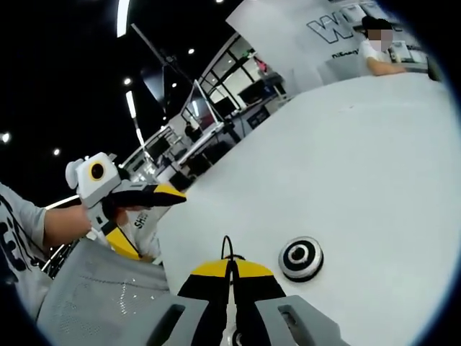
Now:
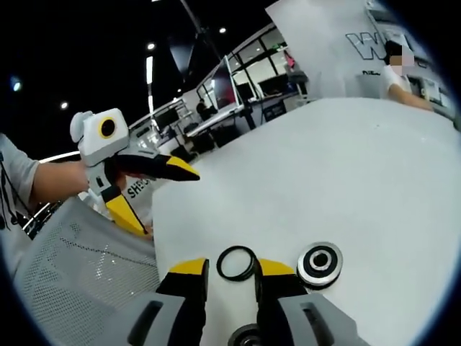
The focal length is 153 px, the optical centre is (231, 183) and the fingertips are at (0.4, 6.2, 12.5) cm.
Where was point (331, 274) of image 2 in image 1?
[310, 266]
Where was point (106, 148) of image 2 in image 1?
[100, 189]
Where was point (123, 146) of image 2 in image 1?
[116, 184]
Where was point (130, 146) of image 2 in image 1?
[121, 183]
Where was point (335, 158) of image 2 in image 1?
[312, 153]
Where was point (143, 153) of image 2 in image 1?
[133, 187]
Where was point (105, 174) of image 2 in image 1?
[103, 212]
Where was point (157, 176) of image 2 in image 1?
[150, 205]
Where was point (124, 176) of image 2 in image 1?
[123, 211]
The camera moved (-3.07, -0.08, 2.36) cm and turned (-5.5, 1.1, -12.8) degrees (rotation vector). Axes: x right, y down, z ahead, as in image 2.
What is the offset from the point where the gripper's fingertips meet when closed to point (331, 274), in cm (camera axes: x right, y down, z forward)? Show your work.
Match in image 1: (310, 266)
Lens distortion: too large to triangulate
Estimated depth ~ 8.6 cm
Right of the camera ~ 7.9 cm
Down from the camera ~ 7.2 cm
Offset = (right, down, depth) - fingertips = (7.9, 7.2, 8.6) - (0.4, 6.2, 12.5) = (7.5, 1.0, -3.9) cm
Is that point where the fingertips would close? no
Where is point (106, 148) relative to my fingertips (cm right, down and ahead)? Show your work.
Match in image 1: (100, 189)
Lens distortion: too large to triangulate
Estimated depth ~ 14.6 cm
Right of the camera ~ -16.3 cm
Down from the camera ~ -4.6 cm
Offset = (right, down, depth) - fingertips = (-16.3, -4.6, 14.6) - (0.4, 6.2, 12.5) = (-16.7, -10.8, 2.1) cm
Is that point where the fingertips would close? no
